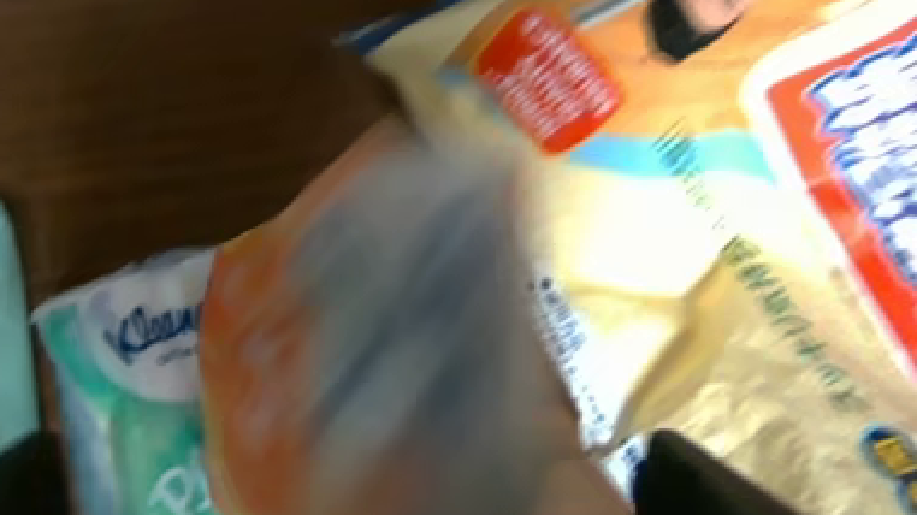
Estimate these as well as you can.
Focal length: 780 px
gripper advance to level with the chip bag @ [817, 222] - 8 centimeters.
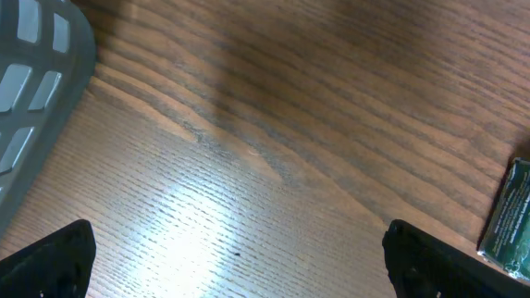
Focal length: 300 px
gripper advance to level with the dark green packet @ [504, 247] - 5 centimeters.
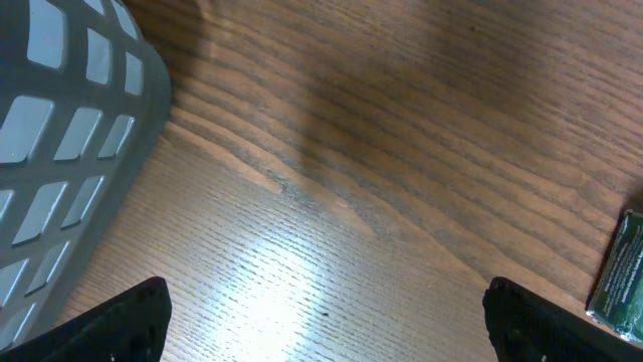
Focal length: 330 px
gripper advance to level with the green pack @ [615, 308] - 5 centimeters.
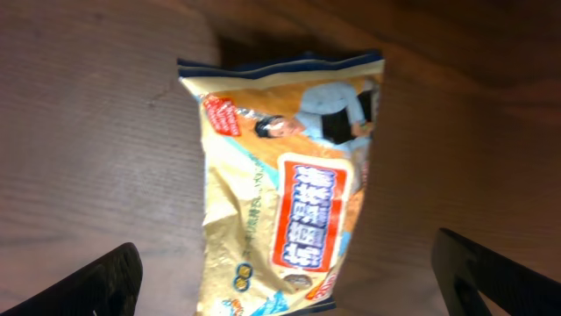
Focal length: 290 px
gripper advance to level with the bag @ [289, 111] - 9 centimeters.
